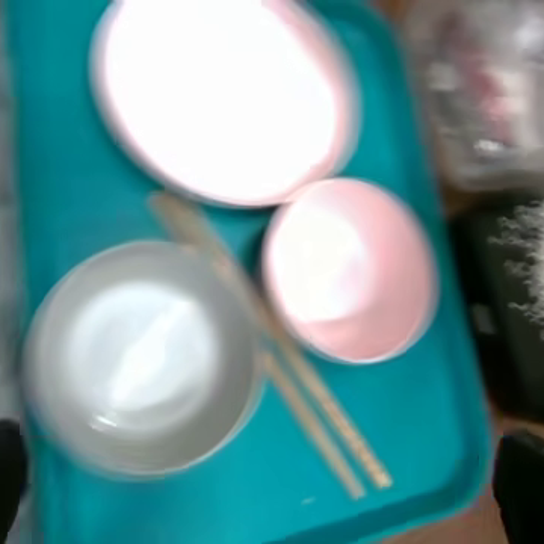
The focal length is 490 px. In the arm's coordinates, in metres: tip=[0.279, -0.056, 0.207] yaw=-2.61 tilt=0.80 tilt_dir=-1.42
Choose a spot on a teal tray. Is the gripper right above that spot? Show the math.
Teal tray: pixel (263, 496)
Spot straight below the gripper: (131, 423)
Error right in the image: about 0.085 m
Error up in the image: about -0.044 m
Image right, in the arm's axes = (cos(yaw), sin(yaw)) = (cos(-2.61), sin(-2.61)) = (-0.862, -0.507)
Image up, in the arm's axes = (-sin(yaw), cos(yaw)) = (0.507, -0.862)
Move = error right * image right + error up * image up = 0.085 * (-0.862, -0.507) + (-0.044) * (0.507, -0.862) = (-0.096, -0.005) m
Goal = tip + move = (0.279, -0.056) + (-0.096, -0.005) = (0.183, -0.061) m
Distance to move = sqrt((-0.096)^2 + (-0.005)^2) = 0.096 m
Lined up (within 0.02 m)? 0.096 >= 0.02, so no
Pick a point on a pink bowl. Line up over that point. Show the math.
Pink bowl: pixel (346, 254)
Spot straight below the gripper: (131, 423)
Error right in the image: about 0.135 m
Error up in the image: about 0.111 m
Image right, in the arm's axes = (cos(yaw), sin(yaw)) = (cos(-2.61), sin(-2.61)) = (-0.862, -0.507)
Image up, in the arm's axes = (-sin(yaw), cos(yaw)) = (0.507, -0.862)
Move = error right * image right + error up * image up = 0.135 * (-0.862, -0.507) + 0.111 * (0.507, -0.862) = (-0.060, -0.164) m
Goal = tip + move = (0.279, -0.056) + (-0.060, -0.164) = (0.219, -0.220) m
Distance to move = sqrt((-0.060)^2 + (-0.164)^2) = 0.175 m
Already lined up (within 0.02 m)? 0.175 >= 0.02, so no
